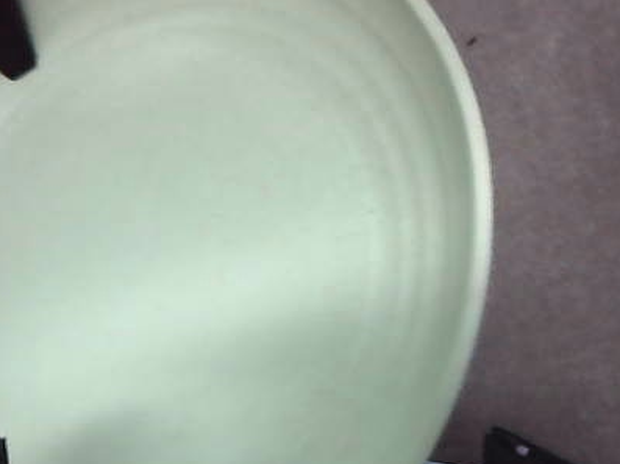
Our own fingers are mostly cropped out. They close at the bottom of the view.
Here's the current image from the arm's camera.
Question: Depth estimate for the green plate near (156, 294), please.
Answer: 19 centimeters.

